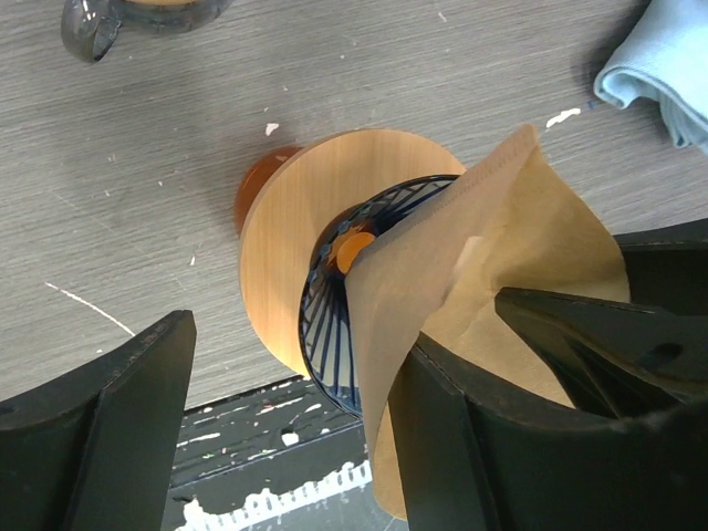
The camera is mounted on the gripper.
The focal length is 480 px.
- the brown paper coffee filter at (508, 231) side-to-side offset from the jaws: Right by 7 cm
- forward distance from the gripper tips along the approach axis to the brown paper coffee filter at (508, 231): 2 cm
